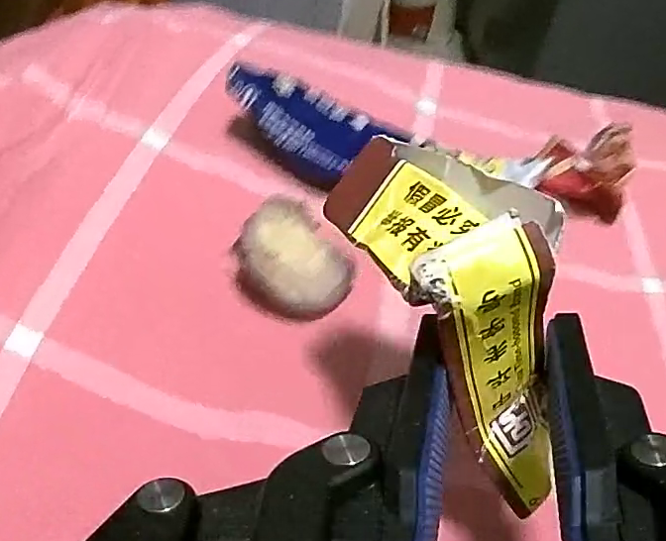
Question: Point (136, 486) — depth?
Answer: Roughly 5.7 in.

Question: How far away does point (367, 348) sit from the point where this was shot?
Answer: Roughly 7.5 in.

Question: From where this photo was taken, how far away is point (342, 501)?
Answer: Roughly 3.0 in.

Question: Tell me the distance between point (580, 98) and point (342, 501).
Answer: Roughly 13.4 in.

